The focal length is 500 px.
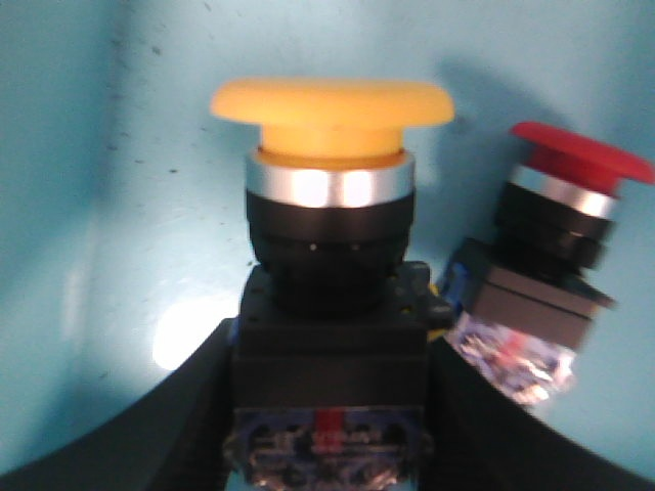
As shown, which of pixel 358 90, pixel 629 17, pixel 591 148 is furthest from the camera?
pixel 629 17

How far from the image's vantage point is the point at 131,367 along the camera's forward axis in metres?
0.174

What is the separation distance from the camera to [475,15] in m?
0.156

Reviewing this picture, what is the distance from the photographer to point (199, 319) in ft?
0.564

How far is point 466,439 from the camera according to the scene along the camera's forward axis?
0.233 feet

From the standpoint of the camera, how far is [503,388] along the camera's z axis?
143 millimetres

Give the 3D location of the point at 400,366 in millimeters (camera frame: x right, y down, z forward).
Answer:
(13, 23, 86)

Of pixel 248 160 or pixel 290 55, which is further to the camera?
pixel 290 55

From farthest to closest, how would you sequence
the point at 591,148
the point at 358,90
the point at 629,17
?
1. the point at 629,17
2. the point at 591,148
3. the point at 358,90

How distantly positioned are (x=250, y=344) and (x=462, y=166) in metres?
0.103

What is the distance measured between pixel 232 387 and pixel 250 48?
0.359ft

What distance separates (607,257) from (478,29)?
85 mm

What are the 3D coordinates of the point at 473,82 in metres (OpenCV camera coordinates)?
(0.047, -0.047, 0.159)

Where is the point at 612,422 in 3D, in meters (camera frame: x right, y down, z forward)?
(0.101, 0.066, 0.178)

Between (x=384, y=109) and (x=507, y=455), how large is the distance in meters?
0.051

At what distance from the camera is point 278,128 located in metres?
0.082

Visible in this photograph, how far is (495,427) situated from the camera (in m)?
0.073

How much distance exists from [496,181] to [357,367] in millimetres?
101

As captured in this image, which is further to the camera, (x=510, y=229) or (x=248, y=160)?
(x=510, y=229)

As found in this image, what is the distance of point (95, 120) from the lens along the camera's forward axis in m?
0.158

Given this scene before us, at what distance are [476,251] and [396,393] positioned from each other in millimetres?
68

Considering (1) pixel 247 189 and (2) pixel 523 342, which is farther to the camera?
(2) pixel 523 342

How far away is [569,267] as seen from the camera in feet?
0.461
